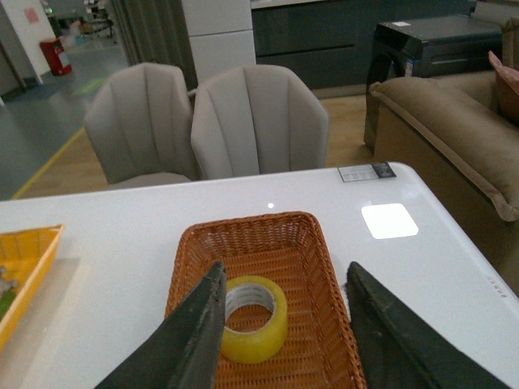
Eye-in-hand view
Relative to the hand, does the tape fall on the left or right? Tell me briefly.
Measured against the claw, the tape lies left.
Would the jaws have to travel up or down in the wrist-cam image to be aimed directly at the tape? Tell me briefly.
In the wrist camera frame, the gripper points at the tape by going down.
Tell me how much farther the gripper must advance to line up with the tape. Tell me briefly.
The tape lies ahead of the gripper tips, along the gripper axis, by 18.0 cm.
